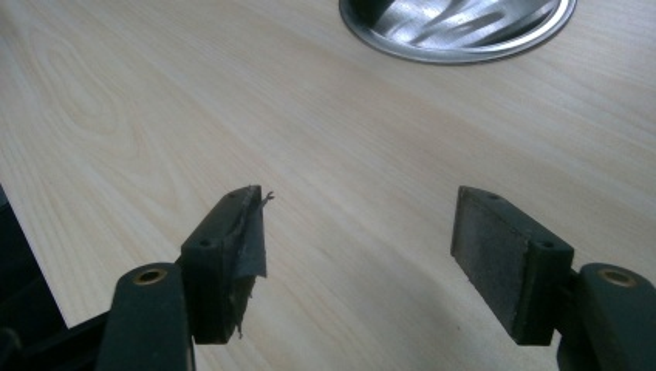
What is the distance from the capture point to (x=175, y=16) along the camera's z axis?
0.850 ft

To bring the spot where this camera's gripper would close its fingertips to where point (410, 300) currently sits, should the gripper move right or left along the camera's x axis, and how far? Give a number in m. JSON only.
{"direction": "right", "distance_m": 0.023}

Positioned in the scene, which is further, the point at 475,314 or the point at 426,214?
the point at 426,214

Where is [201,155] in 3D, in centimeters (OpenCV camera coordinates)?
(-6.8, -1.6, 18.2)

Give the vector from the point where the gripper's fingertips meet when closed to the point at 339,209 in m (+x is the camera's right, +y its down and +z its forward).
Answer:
(-0.003, 0.004, 0.041)

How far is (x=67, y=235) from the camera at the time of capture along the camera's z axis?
16.8 centimetres

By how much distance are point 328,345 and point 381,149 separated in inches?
3.63

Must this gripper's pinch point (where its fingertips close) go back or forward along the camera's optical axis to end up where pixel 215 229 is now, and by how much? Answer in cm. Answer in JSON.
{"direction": "back", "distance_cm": 4.0}

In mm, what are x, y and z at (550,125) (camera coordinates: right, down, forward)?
(107, -28, 160)

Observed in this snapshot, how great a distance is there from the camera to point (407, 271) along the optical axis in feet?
0.443

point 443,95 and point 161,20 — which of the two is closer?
point 443,95

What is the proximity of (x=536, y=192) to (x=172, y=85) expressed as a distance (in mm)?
214

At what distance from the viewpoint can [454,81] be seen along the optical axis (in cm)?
18.3

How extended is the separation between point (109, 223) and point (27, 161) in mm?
84

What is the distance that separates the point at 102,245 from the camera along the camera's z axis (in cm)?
16.2

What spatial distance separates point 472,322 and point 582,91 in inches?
5.14

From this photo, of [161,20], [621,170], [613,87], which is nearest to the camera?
[621,170]

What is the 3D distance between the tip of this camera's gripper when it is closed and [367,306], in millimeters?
45

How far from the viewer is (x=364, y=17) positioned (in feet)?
0.709

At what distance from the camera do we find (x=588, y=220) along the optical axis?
13.5cm

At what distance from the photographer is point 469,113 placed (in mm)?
171

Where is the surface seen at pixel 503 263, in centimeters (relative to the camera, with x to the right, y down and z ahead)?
(4.0, 1.8, 7.5)

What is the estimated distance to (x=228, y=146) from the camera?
0.601ft

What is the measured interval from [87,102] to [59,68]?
0.182 feet

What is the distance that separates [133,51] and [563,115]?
275 millimetres

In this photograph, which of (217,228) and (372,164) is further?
(372,164)

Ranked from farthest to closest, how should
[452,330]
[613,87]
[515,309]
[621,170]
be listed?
[613,87] → [621,170] → [452,330] → [515,309]
